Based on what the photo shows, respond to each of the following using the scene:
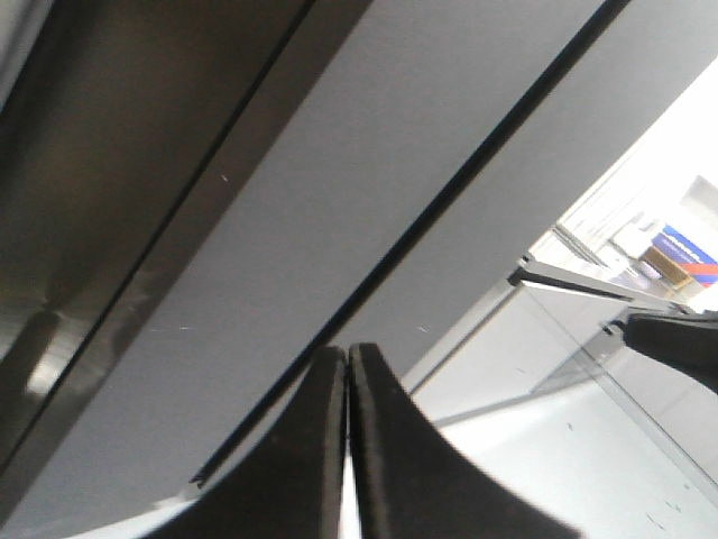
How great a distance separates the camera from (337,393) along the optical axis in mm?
94

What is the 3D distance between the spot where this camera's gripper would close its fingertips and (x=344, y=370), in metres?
0.02

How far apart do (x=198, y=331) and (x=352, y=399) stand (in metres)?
0.67

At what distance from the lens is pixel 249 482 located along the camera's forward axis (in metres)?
0.07

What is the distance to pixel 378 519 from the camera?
0.06 metres

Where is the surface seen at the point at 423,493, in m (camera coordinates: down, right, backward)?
(0.030, 0.009, -0.066)

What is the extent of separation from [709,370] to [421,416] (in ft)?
1.22

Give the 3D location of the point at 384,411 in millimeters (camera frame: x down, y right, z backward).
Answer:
(27, 6, -88)

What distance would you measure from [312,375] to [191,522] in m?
0.04

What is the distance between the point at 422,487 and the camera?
0.07 metres

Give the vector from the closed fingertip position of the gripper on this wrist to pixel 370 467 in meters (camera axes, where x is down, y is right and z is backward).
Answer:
(0.000, 0.003, 0.045)

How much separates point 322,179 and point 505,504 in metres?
0.60

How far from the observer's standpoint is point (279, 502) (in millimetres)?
64

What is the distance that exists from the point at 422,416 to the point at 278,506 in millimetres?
32

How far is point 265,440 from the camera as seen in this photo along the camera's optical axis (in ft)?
0.26

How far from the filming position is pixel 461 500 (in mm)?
64

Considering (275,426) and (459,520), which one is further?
(275,426)

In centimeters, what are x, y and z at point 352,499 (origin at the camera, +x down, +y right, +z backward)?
(4.9, 0.2, -10.6)

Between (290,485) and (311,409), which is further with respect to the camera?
(311,409)

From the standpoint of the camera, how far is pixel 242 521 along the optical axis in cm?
5.9

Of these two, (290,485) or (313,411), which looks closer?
(290,485)

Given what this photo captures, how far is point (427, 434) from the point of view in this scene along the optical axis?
8.1 cm

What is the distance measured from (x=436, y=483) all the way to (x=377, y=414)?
0.78 inches
